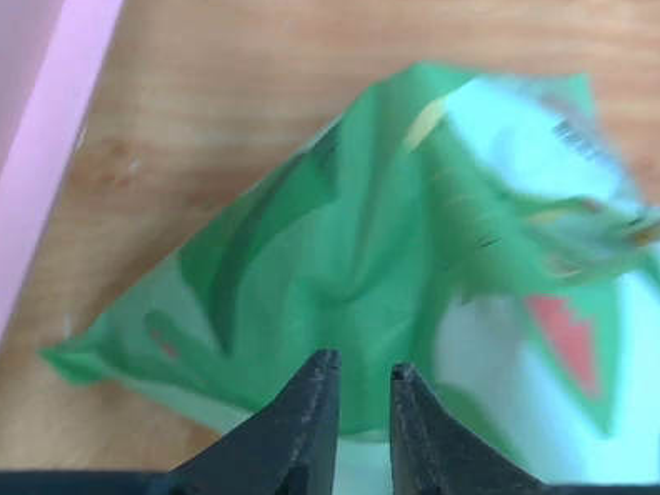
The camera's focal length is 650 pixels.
Tell me the distance from the camera to point (85, 430). (in cm)
22.8 cm
Can you measure point (635, 32) to point (365, 85), in cm?
17.7 cm
Depth of point (117, 464) from the viewer, in cm?
23.1 cm
Give the 3D distance separating point (117, 464) and point (150, 32). (in cm)
15.9 cm
From where this photo was taken, how far away is point (365, 85), in cm?
28.7 cm
What is the distance between point (324, 457) and point (267, 155), measured point to point, in cm?
17.6 cm
What's the depth to point (267, 155), in cm?
26.5 cm
